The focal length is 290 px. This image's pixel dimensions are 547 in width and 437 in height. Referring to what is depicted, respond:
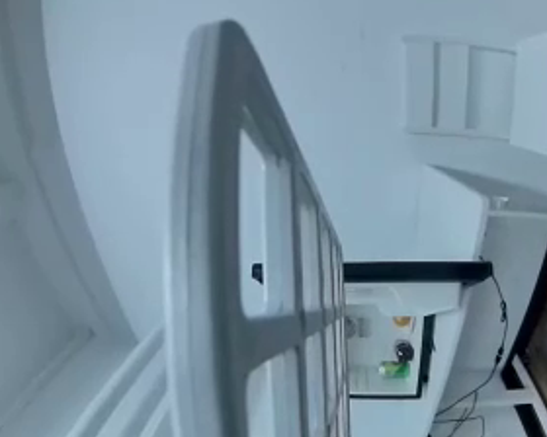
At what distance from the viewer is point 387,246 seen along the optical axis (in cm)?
124.0

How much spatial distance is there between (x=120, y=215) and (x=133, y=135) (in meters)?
0.45

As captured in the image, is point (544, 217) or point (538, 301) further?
point (538, 301)

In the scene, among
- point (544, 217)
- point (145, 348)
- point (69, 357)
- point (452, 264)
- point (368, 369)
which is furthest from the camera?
point (69, 357)

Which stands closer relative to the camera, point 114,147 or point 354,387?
point 354,387

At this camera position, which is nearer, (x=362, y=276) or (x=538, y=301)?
(x=362, y=276)

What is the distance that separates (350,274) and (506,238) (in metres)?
1.03

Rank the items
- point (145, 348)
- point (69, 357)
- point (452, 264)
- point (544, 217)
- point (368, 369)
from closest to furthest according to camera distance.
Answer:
point (452, 264), point (544, 217), point (368, 369), point (145, 348), point (69, 357)

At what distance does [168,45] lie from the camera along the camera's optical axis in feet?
4.15

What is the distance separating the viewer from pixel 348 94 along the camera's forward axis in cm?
112.6

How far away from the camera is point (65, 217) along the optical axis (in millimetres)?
1759

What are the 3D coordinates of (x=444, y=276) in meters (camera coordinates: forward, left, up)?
(0.492, -0.323, -0.098)

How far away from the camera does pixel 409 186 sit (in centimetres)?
114.8

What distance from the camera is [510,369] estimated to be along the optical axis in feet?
3.88

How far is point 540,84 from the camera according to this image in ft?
2.44

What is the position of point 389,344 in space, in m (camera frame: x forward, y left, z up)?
(1.067, -0.476, -0.508)

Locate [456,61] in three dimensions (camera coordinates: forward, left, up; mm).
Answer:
(961, -641, 625)

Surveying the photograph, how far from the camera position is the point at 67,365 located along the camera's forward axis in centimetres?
175.7

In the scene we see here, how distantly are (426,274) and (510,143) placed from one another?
877 mm

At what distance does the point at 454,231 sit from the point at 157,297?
5.329ft

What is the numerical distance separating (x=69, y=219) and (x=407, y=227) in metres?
1.93

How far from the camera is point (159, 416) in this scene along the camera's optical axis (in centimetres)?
124.8

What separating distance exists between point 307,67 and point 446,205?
2.443 feet
